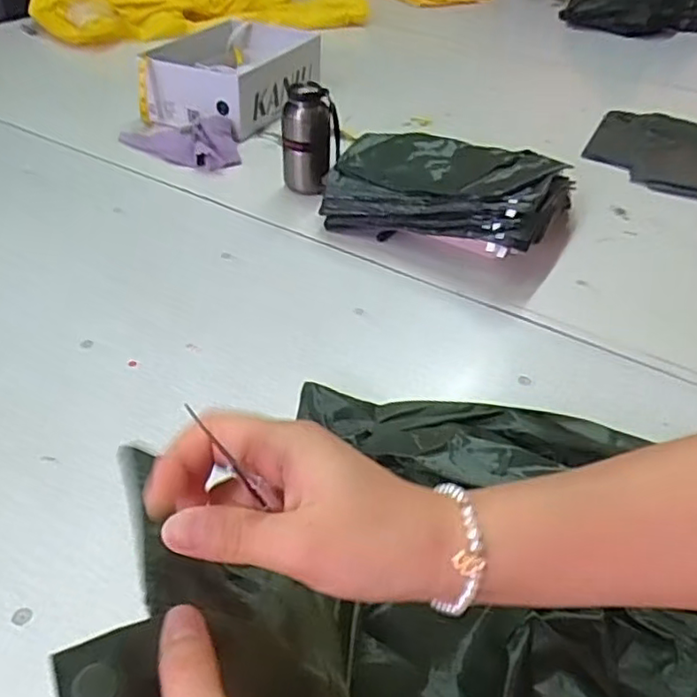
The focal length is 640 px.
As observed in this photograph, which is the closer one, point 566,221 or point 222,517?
point 222,517

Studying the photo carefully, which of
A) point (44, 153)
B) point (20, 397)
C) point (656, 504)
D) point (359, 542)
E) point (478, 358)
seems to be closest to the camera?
point (359, 542)

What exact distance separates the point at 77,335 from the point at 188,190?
1.281 ft

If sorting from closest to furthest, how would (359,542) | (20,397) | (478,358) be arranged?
(359,542) < (20,397) < (478,358)

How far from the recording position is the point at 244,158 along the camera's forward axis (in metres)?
1.122

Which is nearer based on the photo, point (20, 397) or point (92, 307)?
point (20, 397)

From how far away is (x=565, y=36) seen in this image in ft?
6.378

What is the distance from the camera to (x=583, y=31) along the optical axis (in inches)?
77.59

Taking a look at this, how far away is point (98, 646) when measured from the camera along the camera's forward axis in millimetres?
220

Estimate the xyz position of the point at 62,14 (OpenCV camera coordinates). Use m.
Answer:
(-0.786, -0.917, 1.749)

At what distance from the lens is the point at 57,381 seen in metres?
0.690

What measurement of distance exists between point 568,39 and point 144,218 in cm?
158.0

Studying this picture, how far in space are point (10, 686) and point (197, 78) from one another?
997mm

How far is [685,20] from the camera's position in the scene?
2.055 meters

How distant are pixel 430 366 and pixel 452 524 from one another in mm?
490

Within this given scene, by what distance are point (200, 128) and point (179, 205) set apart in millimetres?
194

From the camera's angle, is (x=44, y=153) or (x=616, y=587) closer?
(x=616, y=587)

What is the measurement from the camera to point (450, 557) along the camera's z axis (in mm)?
240

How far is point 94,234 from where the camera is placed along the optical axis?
94.2 centimetres

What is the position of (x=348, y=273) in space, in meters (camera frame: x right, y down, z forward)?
(-0.001, -0.100, 0.856)

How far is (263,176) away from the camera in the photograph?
1.078 meters

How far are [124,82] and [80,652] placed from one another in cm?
147.3

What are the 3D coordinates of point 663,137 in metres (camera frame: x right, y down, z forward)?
(0.640, -0.428, 1.292)
